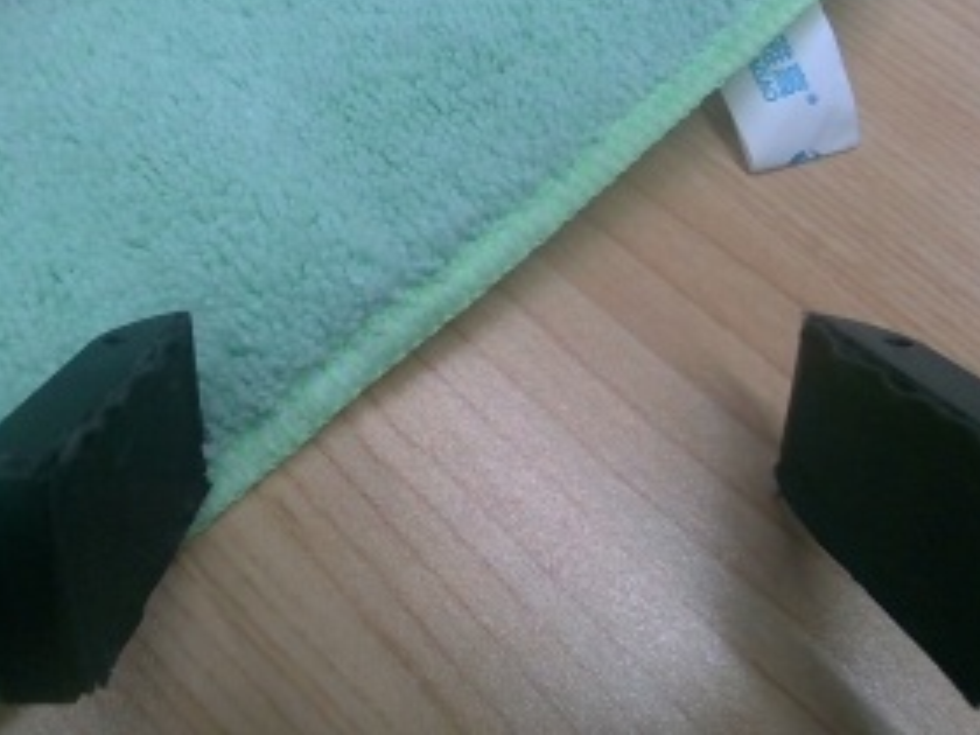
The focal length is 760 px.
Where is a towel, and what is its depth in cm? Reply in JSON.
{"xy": [120, 120], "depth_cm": 10.8}
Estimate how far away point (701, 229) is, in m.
0.120
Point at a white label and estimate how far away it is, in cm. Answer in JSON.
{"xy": [789, 106], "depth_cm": 12.5}
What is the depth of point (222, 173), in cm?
10.3
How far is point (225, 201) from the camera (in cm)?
10.1
